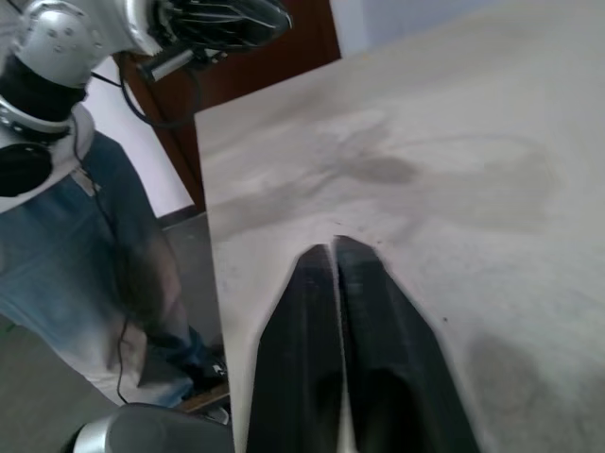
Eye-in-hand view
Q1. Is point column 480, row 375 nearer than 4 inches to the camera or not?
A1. No.

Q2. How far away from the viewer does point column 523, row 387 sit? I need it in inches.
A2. About 7.3 inches.

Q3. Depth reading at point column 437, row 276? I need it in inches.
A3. About 10.0 inches.

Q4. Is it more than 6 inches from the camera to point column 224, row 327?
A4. Yes.

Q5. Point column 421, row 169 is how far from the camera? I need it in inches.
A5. About 14.1 inches.

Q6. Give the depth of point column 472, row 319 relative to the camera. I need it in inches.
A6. About 8.7 inches.

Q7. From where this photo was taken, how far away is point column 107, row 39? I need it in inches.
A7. About 10.6 inches.

